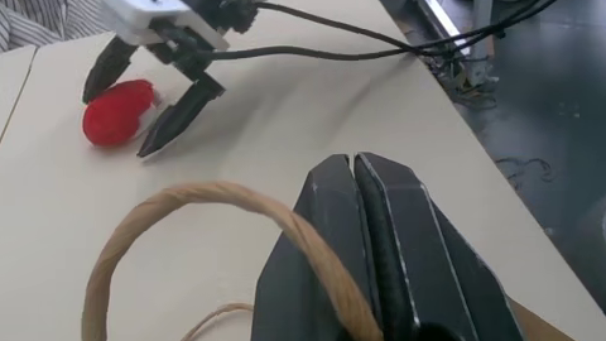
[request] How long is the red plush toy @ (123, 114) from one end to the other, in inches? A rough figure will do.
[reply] 3in
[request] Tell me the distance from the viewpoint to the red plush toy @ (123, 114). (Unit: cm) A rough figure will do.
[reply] 42cm
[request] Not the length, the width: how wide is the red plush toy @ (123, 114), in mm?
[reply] 44mm
